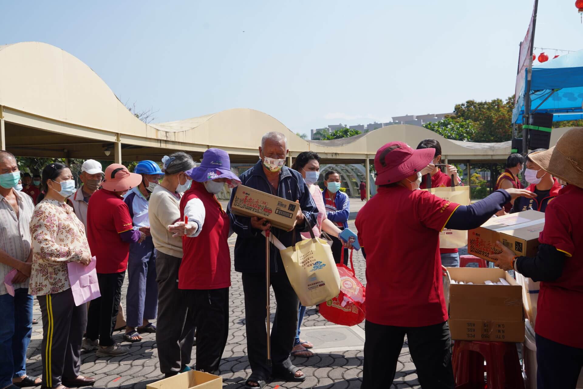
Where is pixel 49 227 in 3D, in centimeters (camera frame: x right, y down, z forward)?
(-191, 26, 356)

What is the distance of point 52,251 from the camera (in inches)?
138

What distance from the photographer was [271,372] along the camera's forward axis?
3971 mm

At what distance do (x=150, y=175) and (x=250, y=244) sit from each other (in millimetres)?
2179

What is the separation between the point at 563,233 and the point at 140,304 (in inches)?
170

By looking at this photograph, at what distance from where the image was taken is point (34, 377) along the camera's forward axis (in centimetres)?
397

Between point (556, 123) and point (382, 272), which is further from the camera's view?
point (556, 123)

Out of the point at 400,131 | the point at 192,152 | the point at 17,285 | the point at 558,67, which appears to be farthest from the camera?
the point at 400,131

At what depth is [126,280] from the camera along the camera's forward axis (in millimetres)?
8641

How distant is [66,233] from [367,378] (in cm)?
258

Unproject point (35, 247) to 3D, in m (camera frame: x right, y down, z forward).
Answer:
(-1.99, 0.42, 3.52)

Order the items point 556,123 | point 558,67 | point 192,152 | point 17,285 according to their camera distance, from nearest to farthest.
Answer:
point 17,285
point 558,67
point 192,152
point 556,123

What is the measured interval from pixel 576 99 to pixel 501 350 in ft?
32.4

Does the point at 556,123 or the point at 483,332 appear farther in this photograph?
the point at 556,123

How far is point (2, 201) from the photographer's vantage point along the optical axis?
369cm

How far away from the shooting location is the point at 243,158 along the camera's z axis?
19547 mm

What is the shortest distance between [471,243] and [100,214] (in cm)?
352

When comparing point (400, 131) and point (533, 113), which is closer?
point (533, 113)

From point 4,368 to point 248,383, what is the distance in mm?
1919

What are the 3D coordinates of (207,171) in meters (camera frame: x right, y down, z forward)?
(-0.68, -0.18, 3.63)

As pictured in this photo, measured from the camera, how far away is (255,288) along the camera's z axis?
12.7 ft

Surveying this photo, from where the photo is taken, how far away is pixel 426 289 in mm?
2605

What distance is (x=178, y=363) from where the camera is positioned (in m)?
3.85
